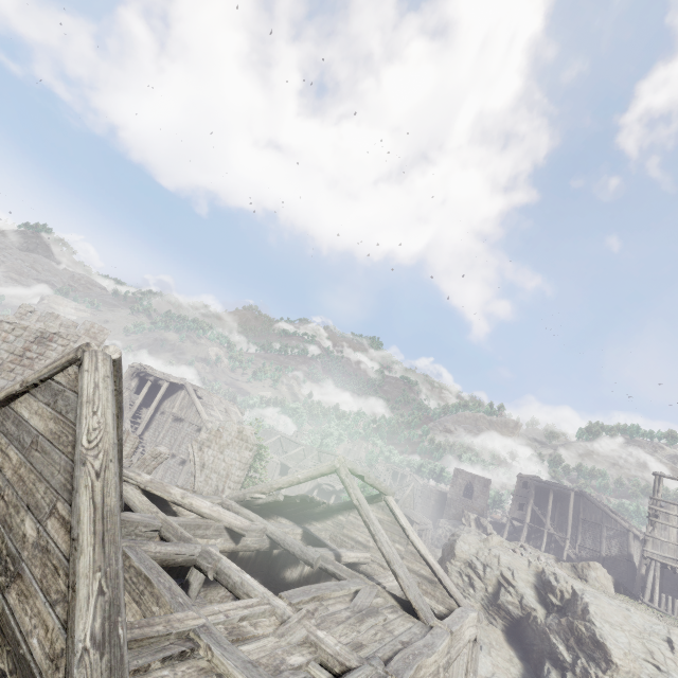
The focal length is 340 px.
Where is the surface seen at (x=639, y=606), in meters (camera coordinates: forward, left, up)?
(18.84, -16.69, -14.87)

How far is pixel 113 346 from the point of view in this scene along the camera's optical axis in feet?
19.7

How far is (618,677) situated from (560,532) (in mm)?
32360

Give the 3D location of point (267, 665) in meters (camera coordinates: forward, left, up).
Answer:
(5.11, 1.08, -4.93)

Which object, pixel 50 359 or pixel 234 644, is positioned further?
pixel 50 359

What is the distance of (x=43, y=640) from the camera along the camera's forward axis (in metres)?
3.15

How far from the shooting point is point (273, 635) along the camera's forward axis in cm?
597

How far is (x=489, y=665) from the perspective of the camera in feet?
54.8

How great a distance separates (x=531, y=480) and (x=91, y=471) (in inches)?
2072

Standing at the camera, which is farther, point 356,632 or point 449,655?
point 449,655

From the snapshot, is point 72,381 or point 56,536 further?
point 72,381

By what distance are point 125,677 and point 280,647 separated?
372 cm

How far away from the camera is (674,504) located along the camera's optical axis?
22.3m

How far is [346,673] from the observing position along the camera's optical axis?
535cm

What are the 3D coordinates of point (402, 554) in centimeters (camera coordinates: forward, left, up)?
(1436, -267, -913)

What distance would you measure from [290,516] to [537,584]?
14.9 m

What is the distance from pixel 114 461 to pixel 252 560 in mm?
14291

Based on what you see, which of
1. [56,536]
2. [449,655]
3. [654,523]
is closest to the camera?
[56,536]

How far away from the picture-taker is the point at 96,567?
333 cm

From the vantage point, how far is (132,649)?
4301 millimetres

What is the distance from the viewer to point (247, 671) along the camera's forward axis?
4.58 meters

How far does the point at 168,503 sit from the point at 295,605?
6.70 m

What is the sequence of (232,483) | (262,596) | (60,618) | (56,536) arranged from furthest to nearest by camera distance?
(232,483) → (262,596) → (56,536) → (60,618)
